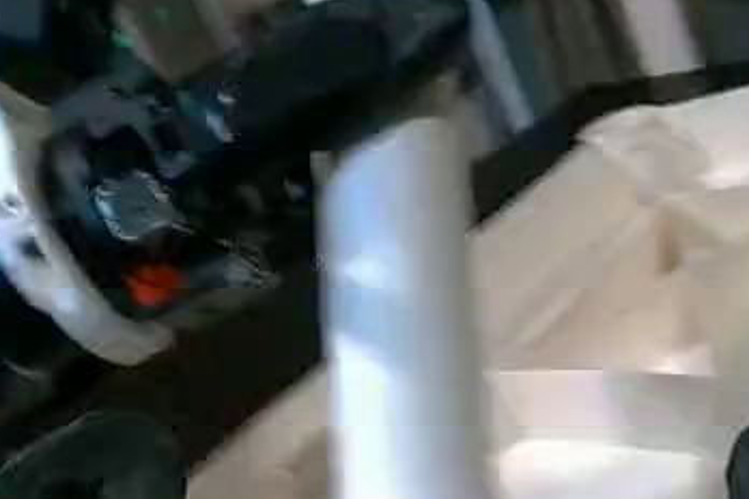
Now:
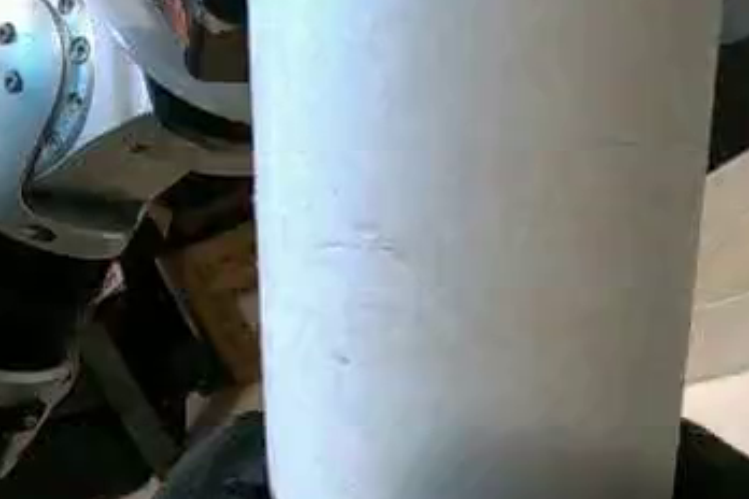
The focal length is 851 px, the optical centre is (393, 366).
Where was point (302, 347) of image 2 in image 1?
moved
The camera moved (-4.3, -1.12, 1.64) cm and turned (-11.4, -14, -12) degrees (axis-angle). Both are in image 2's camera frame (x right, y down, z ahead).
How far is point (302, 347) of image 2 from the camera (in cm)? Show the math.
In image 1: it moved, so can't triangulate
Depth ≈ 7.5 cm
